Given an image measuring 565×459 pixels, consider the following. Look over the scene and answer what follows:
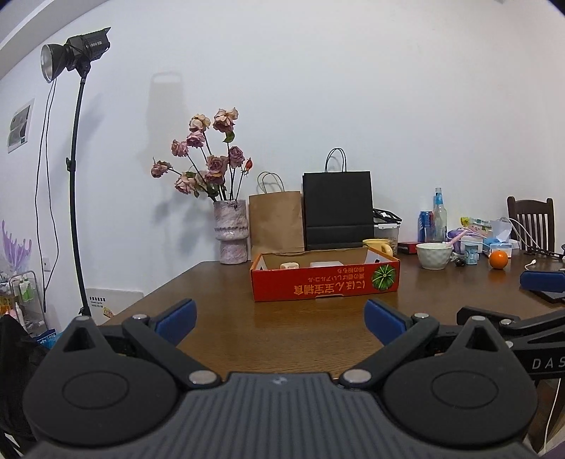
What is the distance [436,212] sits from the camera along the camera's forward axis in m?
0.99

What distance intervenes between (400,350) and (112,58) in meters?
1.75

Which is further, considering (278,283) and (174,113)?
(174,113)

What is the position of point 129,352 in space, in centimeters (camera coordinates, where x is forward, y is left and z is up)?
(8.0, 5.8, -4.4)

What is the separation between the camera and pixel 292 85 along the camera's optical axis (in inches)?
39.85

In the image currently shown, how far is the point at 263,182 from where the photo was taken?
1.06m

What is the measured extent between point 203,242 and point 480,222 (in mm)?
1258

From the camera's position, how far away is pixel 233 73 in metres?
1.02

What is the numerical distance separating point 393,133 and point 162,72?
1145mm

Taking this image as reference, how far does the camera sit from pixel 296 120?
3.372 ft

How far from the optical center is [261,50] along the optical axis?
1.00m

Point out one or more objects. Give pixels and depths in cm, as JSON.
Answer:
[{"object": "red box", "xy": [325, 279], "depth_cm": 54.5}, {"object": "desk", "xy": [230, 328], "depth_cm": 43.0}]

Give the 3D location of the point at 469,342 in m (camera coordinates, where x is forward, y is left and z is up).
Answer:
(0.069, -0.066, -0.037)

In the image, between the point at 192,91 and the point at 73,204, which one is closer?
the point at 73,204

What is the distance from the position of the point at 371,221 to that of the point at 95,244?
133.0 centimetres

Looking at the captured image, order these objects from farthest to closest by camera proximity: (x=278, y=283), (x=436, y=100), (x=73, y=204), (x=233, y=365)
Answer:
1. (x=436, y=100)
2. (x=73, y=204)
3. (x=278, y=283)
4. (x=233, y=365)

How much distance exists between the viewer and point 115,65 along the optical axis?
1033mm

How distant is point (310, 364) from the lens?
1.016ft
